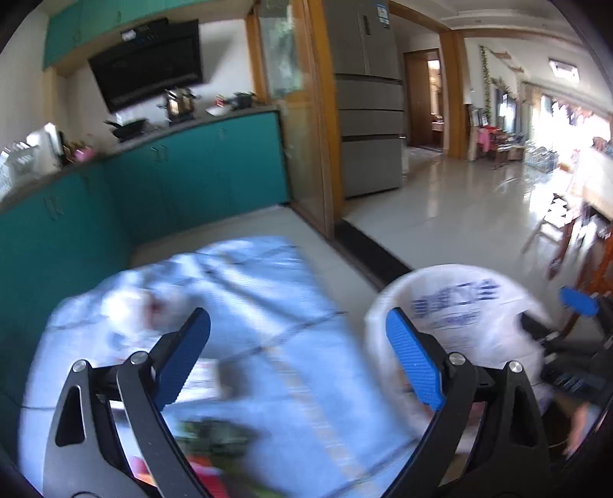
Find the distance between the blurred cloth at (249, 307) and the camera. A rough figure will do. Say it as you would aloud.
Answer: Twenty-eight centimetres.
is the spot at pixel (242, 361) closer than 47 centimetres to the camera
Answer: Yes.
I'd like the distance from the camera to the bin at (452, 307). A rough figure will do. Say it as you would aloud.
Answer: Thirty-two centimetres.
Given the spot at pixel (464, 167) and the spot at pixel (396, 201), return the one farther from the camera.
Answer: The spot at pixel (464, 167).
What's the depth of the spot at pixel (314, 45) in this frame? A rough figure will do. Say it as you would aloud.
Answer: Seventy-nine centimetres.
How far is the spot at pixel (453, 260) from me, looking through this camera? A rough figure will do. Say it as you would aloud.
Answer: One hundred eight centimetres.
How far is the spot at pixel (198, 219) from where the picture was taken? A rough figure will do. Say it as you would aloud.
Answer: One hundred sixty-two centimetres.
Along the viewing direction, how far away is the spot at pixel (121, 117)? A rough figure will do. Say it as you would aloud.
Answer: One hundred thirty-seven centimetres.
